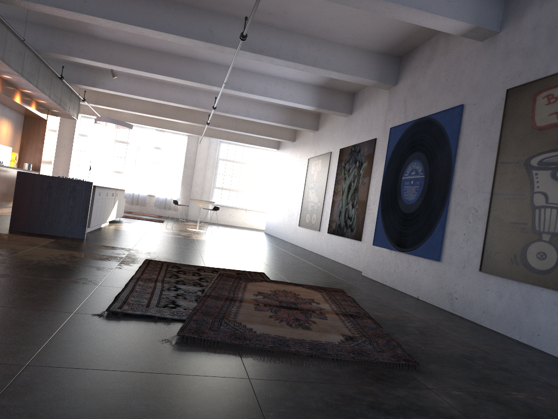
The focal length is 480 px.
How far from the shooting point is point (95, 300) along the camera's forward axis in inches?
152

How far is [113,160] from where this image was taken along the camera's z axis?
2102 cm

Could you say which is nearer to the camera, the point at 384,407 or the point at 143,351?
the point at 384,407

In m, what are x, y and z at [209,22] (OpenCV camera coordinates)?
(-1.46, -3.19, 7.82)

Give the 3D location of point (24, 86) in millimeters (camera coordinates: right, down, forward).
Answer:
(-5663, -2749, 9941)

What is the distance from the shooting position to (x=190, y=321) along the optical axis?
3530 millimetres

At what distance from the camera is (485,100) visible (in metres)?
5.94

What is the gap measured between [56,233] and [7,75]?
3492 mm

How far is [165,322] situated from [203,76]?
26.9 feet

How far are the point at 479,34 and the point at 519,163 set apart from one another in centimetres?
190

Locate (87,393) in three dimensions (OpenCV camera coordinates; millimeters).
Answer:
(-937, 766, 2133)

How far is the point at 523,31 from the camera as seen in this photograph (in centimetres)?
543

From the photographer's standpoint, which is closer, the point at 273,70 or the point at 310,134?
the point at 273,70

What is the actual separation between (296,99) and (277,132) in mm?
5842

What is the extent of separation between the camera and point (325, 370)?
2.95 metres

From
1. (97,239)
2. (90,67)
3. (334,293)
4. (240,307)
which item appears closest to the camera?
(240,307)

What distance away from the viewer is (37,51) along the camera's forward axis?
996 cm

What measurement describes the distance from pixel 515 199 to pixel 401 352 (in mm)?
2518

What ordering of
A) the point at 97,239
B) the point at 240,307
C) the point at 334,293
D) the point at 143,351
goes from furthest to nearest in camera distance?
1. the point at 97,239
2. the point at 334,293
3. the point at 240,307
4. the point at 143,351

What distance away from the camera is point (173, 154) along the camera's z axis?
70.7 ft

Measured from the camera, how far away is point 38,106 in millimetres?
11907

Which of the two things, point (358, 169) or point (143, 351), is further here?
point (358, 169)

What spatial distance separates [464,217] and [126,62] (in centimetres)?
783
